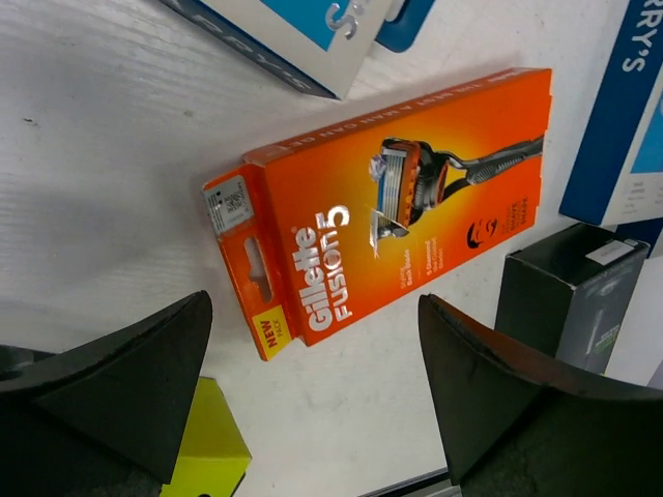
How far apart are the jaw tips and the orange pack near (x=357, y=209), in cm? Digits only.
6
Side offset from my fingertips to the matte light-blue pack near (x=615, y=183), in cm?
right 21
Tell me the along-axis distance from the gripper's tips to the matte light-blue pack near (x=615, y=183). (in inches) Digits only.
6
